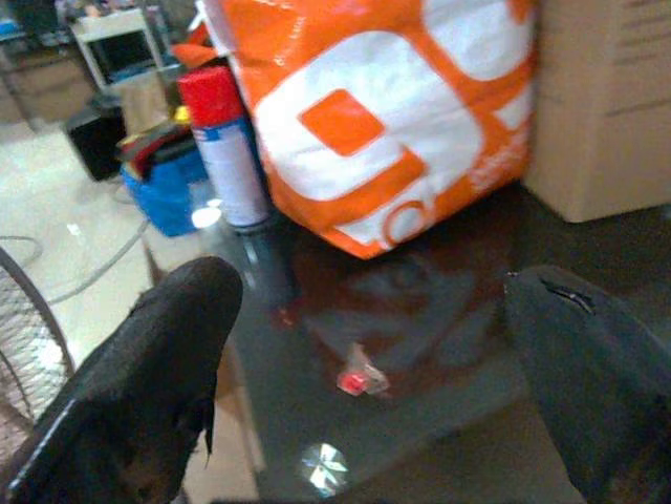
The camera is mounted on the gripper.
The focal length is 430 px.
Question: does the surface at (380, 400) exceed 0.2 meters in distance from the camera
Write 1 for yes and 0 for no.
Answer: 1

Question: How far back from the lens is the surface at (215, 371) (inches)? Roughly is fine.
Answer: 3 inches.

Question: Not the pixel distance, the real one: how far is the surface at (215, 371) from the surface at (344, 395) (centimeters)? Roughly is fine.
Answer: 26 centimeters.

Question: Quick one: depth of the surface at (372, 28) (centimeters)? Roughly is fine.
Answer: 34 centimeters.

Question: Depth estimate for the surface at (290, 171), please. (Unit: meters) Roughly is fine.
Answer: 0.40 meters.

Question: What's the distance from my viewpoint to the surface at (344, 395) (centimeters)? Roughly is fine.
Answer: 33 centimeters.

